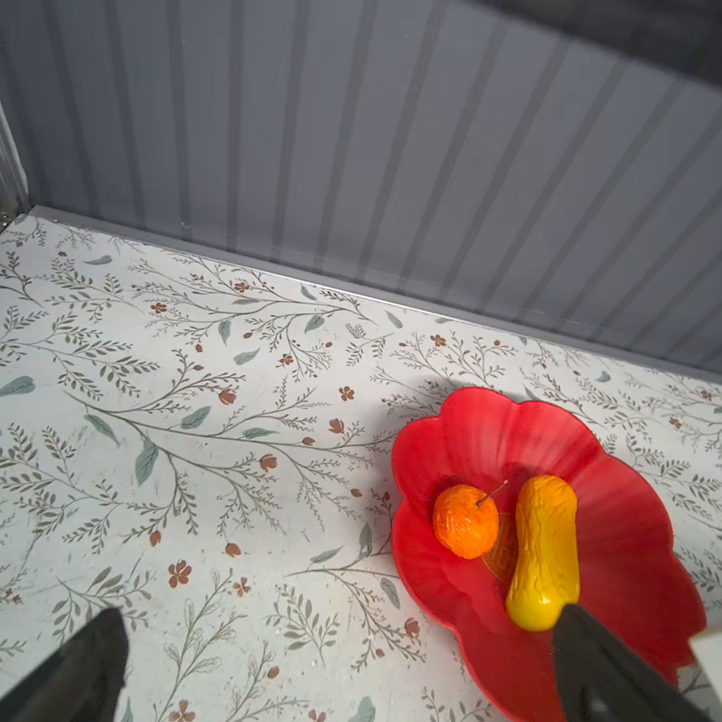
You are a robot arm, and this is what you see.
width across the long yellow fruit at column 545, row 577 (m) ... 0.043
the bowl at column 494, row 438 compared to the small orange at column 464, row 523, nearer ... small orange
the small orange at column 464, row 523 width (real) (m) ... 0.051
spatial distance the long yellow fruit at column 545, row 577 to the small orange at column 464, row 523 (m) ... 0.065
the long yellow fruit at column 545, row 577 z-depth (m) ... 0.314
